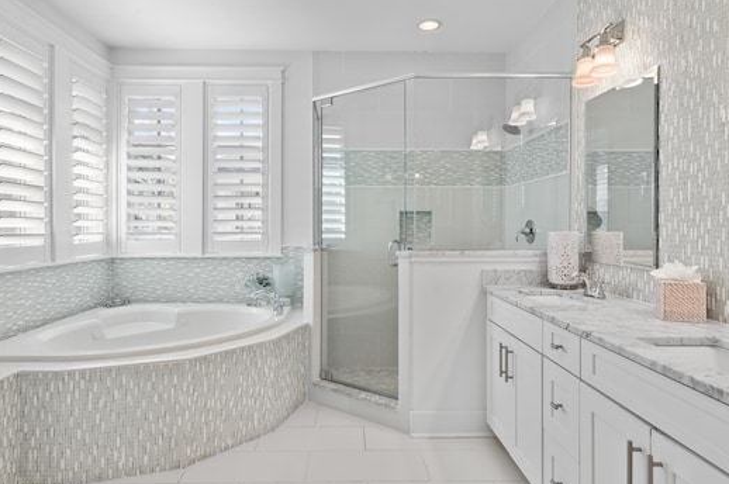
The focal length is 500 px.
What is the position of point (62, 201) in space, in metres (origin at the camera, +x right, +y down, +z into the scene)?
(-2.00, -0.27, 3.28)

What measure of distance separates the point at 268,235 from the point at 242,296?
53 cm

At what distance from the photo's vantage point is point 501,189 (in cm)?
298

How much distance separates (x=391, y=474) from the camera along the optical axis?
245cm

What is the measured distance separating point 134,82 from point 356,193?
2082mm

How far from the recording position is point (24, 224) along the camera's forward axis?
292 cm

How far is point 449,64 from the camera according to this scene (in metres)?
3.98

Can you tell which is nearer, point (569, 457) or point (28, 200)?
point (569, 457)

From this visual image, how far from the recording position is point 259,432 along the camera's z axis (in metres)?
2.88

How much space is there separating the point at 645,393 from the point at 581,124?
6.06 feet

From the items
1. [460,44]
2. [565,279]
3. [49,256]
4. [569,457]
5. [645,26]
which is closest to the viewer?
[569,457]

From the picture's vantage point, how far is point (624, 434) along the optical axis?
1.46m

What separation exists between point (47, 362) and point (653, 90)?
3045mm

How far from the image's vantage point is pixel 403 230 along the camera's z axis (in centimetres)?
306

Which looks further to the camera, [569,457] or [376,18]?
[376,18]

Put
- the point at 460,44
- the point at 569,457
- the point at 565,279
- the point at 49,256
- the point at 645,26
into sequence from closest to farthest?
the point at 569,457
the point at 645,26
the point at 565,279
the point at 49,256
the point at 460,44

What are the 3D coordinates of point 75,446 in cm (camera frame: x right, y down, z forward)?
(-134, 94, 233)

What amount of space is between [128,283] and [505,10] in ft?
11.2

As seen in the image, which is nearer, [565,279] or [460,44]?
[565,279]

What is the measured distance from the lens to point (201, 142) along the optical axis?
3918 millimetres

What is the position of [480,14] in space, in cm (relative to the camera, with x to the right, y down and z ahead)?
(76, -149, 325)

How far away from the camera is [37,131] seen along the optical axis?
9.80 feet

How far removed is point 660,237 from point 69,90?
360 centimetres
